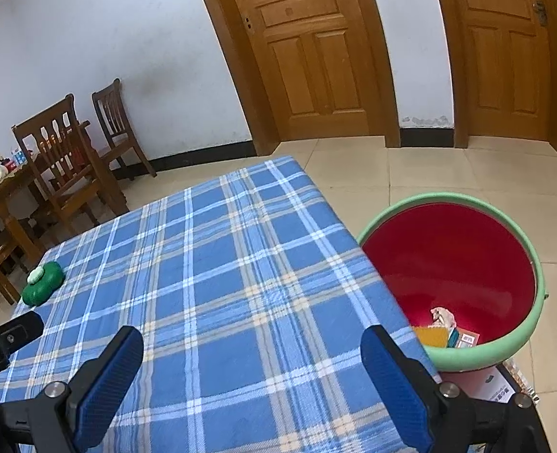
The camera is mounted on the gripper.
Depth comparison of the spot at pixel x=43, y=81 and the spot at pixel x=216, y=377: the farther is the spot at pixel x=43, y=81.
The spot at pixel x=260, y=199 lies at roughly 42.1 cm from the camera.
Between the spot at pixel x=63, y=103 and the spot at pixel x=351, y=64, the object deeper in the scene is the spot at pixel x=351, y=64.
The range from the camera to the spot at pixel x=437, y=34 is 118.8 cm.
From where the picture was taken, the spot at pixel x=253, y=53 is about 177.5 cm away.
